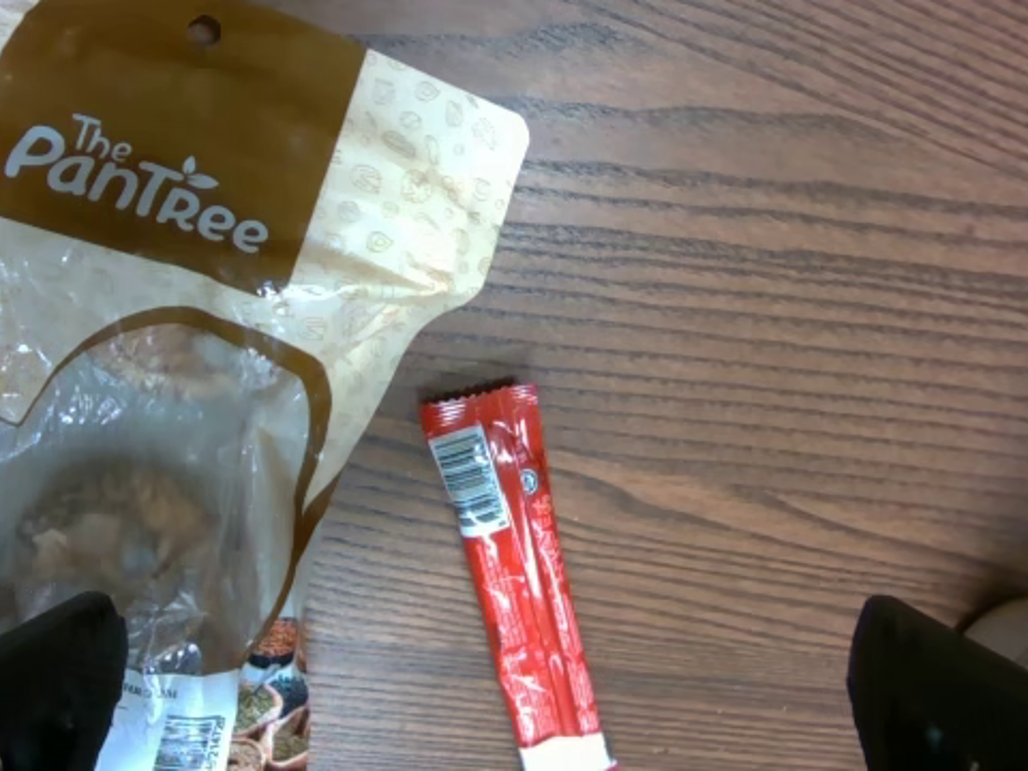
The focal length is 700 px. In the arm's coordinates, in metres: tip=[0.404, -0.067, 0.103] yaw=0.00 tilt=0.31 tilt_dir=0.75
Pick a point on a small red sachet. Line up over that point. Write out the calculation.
Small red sachet: pixel (485, 431)
Where the gripper would land: (387, 413)
Gap right in the picture ~ 0.026 m
Gap up in the picture ~ -0.004 m
Picture right, in the arm's axes = (cos(yaw), sin(yaw)) = (cos(0.00), sin(0.00)) = (1.000, 0.000)
Picture up, in the arm's axes = (-sin(yaw), cos(yaw)) = (0.000, 1.000)
Move = gap right * picture right + gap up * picture up = 0.026 * (1.000, 0.000) + (-0.004) * (0.000, 1.000) = (0.026, -0.004) m
Target = tip + move = (0.404, -0.067) + (0.026, -0.004) = (0.430, -0.071) m
Length of the move = sqrt(0.026**2 + (-0.004)**2) = 0.026 m
Lined up to begin with (within 0.02 m)? 0.026 >= 0.02, so no
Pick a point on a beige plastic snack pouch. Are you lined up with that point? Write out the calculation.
Beige plastic snack pouch: pixel (150, 202)
Where the gripper would land: (387, 413)
Gap right in the picture ~ -0.052 m
Gap up in the picture ~ 0.058 m
Picture right, in the arm's axes = (cos(yaw), sin(yaw)) = (cos(0.00), sin(0.00)) = (1.000, 0.000)
Picture up, in the arm's axes = (-sin(yaw), cos(yaw)) = (0.000, 1.000)
Move = gap right * picture right + gap up * picture up = -0.052 * (1.000, 0.000) + 0.058 * (0.000, 1.000) = (-0.052, 0.058) m
Target = tip + move = (0.404, -0.067) + (-0.052, 0.058) = (0.352, -0.009) m
Length of the move = sqrt((-0.052)**2 + 0.058**2) = 0.078 m
Lined up (within 0.02 m)? 0.078 >= 0.02, so no
